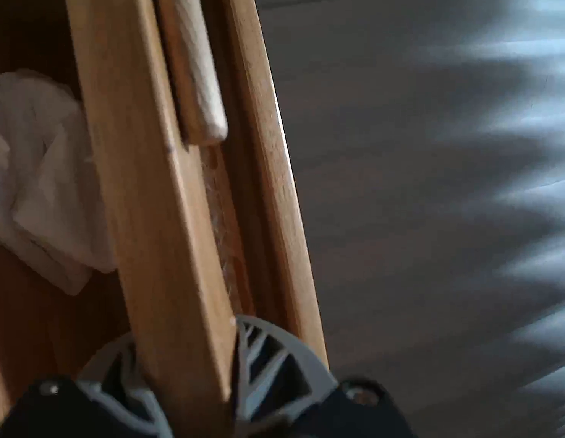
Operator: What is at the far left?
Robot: It is a crumpled, whitish piece of cloth or tissue.
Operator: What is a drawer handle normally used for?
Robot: It is used for pulling a drawer open or pushing it shut.
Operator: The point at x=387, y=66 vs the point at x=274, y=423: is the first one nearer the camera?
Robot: no
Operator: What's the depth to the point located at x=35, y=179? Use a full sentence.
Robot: The distance between the camera and the point located at x=35, y=179 comes out to 22.7 cm.
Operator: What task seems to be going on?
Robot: Opening or closing a wooden drawer
